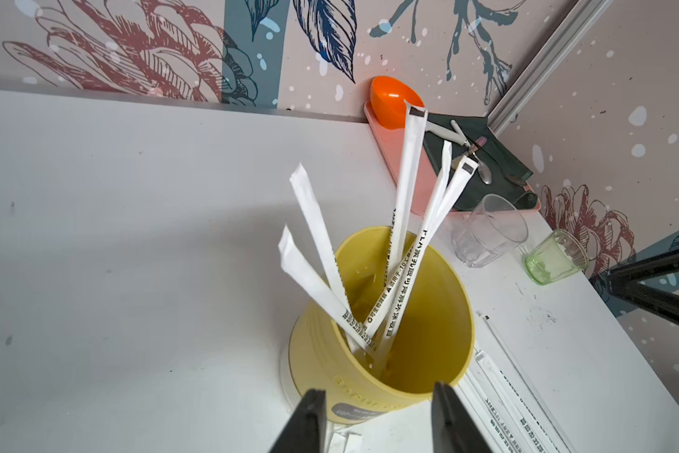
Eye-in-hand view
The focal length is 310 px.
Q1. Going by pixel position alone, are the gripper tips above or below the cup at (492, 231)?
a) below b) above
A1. a)

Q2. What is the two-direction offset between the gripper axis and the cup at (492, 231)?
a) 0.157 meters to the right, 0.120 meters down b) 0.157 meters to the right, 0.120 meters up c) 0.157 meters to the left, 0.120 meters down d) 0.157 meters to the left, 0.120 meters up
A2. a)

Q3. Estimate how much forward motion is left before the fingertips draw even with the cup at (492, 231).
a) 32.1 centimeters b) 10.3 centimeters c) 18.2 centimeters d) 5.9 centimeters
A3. a)

